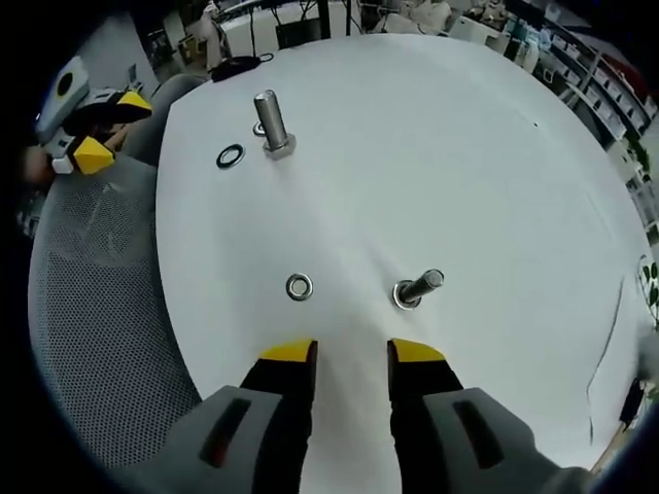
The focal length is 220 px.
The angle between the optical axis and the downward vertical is 21 degrees.
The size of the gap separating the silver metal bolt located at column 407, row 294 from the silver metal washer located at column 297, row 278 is 5.5 cm.
